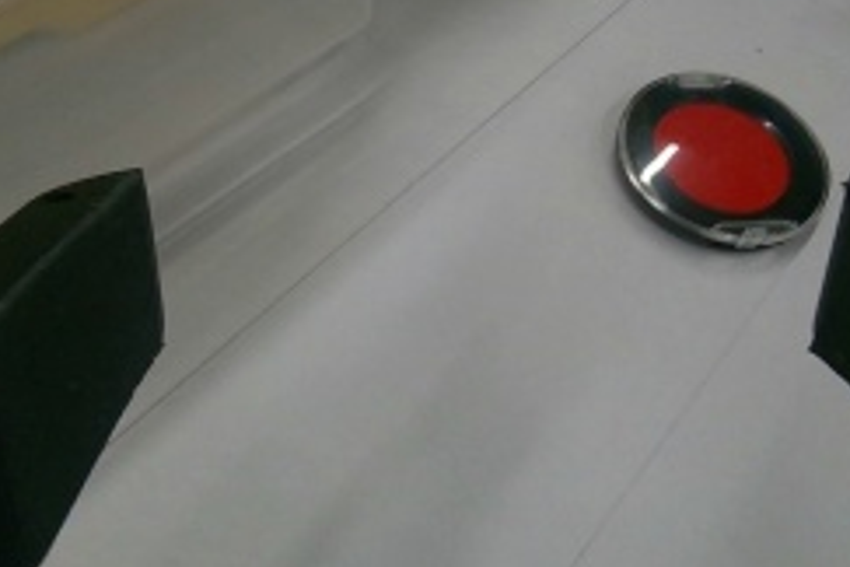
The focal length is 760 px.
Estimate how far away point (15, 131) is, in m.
0.206
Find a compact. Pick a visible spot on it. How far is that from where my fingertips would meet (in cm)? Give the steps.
Where the fingertips would meet: at (474, 240), depth ~ 10.8 cm
Compact: at (722, 152), depth ~ 22.0 cm
Ahead = object depth - fingertip depth = 22.0 - 10.8 = 11.2 cm
Right of the fingertips ~ 7.7 cm
Down from the fingertips ~ -3.1 cm
Total distance = sqrt(ahead**2 + right**2 + down**2) = sqrt(11.2**2 + 7.7**2 + (-3.1)**2) = 13.9 cm
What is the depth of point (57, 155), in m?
0.204
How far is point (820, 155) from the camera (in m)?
0.222
